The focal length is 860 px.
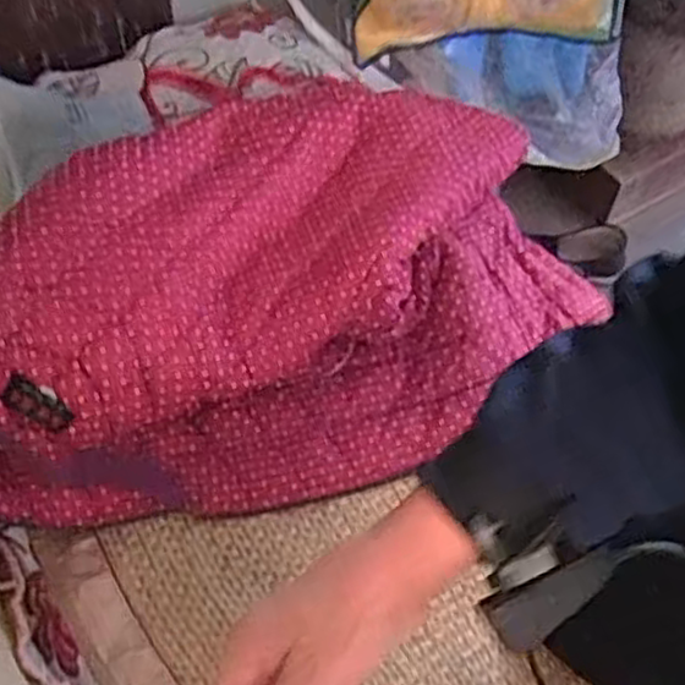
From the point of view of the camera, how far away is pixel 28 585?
0.684 meters

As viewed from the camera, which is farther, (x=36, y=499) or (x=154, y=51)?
(x=154, y=51)

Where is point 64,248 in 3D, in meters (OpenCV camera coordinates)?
(-0.214, -0.072, 0.657)

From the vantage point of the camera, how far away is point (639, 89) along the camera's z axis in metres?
1.260

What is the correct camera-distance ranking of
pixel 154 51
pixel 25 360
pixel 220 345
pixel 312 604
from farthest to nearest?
pixel 154 51 → pixel 220 345 → pixel 25 360 → pixel 312 604

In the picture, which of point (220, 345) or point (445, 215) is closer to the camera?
point (220, 345)

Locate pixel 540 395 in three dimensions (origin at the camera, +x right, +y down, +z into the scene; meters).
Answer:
(0.095, 0.026, 0.418)

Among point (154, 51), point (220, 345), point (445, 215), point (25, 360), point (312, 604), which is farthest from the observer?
point (154, 51)

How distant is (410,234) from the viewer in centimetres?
74.8

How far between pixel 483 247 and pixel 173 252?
312 millimetres

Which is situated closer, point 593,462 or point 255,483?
point 593,462

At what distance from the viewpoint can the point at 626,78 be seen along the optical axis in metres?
1.232

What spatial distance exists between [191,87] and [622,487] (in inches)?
29.18

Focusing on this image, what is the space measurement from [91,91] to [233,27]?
0.189 meters

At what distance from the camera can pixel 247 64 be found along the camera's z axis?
1002 mm

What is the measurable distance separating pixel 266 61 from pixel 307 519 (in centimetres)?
55.2

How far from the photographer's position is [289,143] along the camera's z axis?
2.576 ft

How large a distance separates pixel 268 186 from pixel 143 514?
0.301 m

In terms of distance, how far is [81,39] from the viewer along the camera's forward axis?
104.3cm

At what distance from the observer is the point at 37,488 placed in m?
0.685

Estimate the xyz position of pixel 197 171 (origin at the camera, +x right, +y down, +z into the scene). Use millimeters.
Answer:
(-126, -147, 747)

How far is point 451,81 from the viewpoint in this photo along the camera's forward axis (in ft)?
3.654

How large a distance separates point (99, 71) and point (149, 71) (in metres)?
0.064
